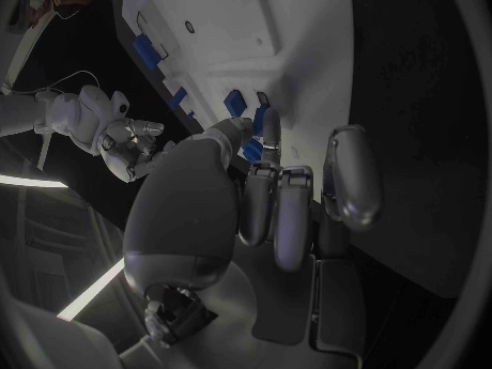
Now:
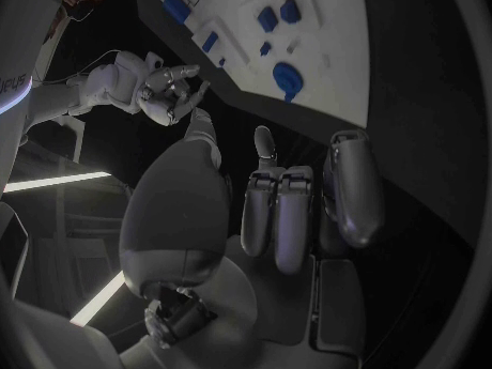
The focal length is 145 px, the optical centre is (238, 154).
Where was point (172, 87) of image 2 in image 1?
[135, 140]
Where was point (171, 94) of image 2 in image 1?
[134, 147]
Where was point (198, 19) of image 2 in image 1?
[169, 68]
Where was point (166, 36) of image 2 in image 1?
[141, 66]
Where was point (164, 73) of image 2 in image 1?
[126, 126]
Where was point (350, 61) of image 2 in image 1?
[320, 160]
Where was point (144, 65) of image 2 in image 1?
[109, 107]
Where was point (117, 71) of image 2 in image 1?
[79, 109]
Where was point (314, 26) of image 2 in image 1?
[286, 126]
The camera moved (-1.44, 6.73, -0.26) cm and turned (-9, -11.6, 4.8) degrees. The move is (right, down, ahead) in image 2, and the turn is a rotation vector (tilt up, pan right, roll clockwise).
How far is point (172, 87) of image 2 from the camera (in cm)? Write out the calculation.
In image 1: (135, 140)
Lens distortion: too large to triangulate
Estimated depth ~ 28.0 cm
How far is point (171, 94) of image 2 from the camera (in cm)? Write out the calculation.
In image 1: (134, 147)
Lens distortion: too large to triangulate
Estimated depth ~ 29.4 cm
